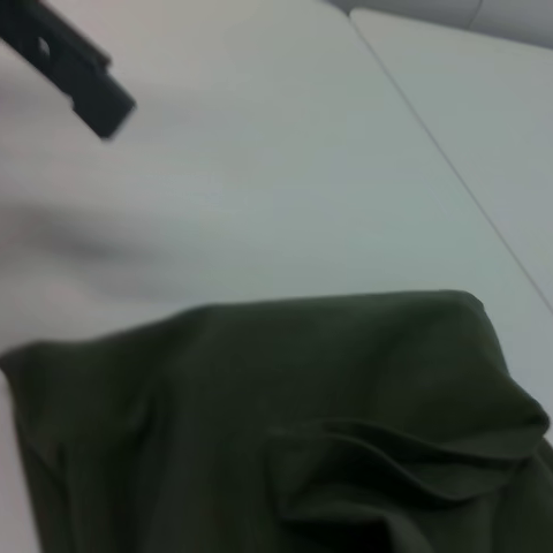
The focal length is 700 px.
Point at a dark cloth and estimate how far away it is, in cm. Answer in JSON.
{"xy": [164, 471], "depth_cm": 27.2}
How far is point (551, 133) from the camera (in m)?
0.69
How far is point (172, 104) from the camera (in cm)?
48.5
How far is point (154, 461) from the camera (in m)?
0.27
